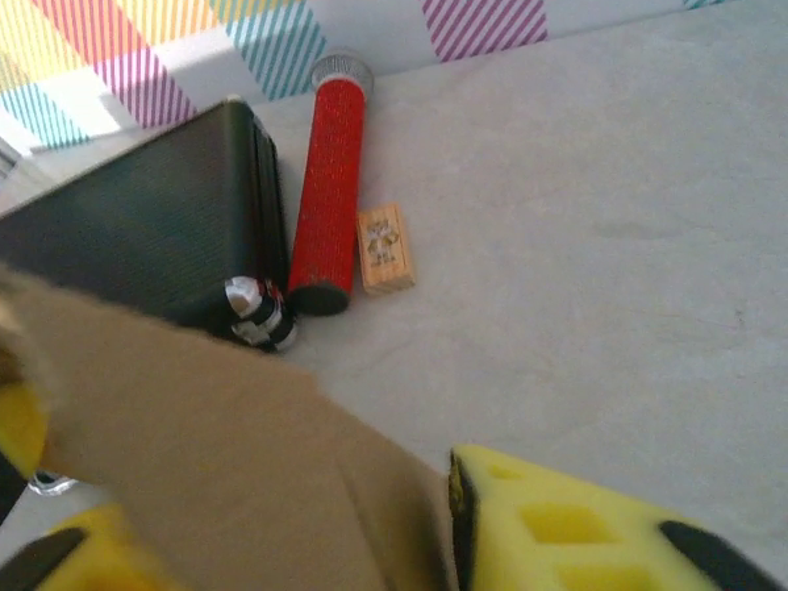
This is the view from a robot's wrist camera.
gripper axis vs the small wooden block: inside 30 millimeters? Return JSON. -> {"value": false}
how far do the fingers have to go forward to get to the small wooden block
Use mm. Return JSON. -> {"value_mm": 226}
